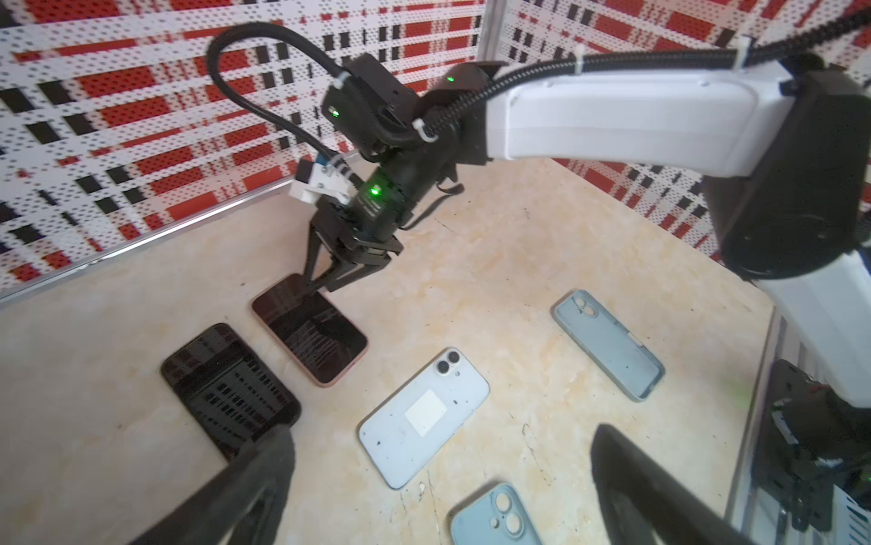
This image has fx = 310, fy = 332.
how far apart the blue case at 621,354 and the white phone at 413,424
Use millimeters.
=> Approximately 293mm.
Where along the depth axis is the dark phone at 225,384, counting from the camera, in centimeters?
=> Roughly 32.5cm.
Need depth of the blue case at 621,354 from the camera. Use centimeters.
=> Estimated at 41.8cm.
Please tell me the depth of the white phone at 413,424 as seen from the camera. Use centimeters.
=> It's about 33.2cm away.
